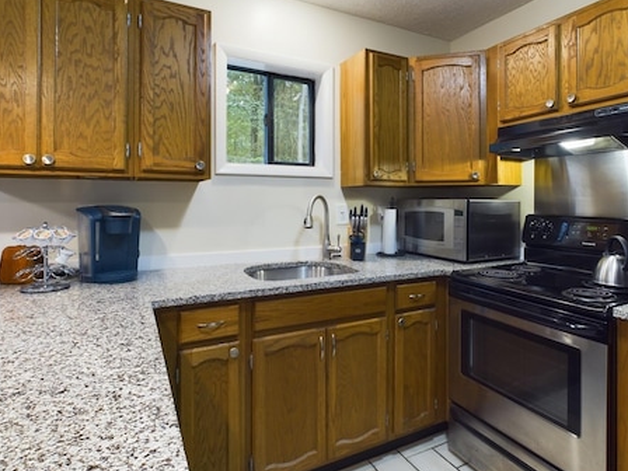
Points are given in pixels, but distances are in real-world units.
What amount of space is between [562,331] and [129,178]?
6.05ft

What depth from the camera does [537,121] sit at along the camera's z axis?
75.9 inches

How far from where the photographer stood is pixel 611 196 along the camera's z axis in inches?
73.5

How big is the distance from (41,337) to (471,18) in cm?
279

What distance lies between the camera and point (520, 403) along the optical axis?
1.66m

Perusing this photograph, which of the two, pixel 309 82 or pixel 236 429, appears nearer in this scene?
pixel 236 429

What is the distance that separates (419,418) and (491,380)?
46 centimetres

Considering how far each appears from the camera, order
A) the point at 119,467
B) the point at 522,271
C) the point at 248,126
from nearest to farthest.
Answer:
1. the point at 119,467
2. the point at 522,271
3. the point at 248,126

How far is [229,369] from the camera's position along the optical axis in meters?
1.69

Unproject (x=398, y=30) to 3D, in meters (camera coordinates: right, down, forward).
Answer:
(0.59, -1.43, 2.68)

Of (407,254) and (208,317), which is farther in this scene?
(407,254)

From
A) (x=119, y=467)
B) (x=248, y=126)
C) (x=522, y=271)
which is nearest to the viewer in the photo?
(x=119, y=467)

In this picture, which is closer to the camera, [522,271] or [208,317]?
[208,317]

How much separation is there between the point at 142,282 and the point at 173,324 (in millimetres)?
363

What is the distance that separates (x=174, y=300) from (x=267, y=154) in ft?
3.90

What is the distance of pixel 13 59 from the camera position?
159cm

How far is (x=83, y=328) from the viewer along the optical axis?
1.19 m

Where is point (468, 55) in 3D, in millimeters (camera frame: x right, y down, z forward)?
(917, -1066, 2249)

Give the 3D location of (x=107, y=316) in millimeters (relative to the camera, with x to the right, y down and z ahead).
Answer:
(-618, 237, 1323)

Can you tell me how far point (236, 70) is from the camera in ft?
7.76

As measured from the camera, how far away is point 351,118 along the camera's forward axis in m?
2.40

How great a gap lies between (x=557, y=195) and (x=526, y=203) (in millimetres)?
229

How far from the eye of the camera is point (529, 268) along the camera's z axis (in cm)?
210
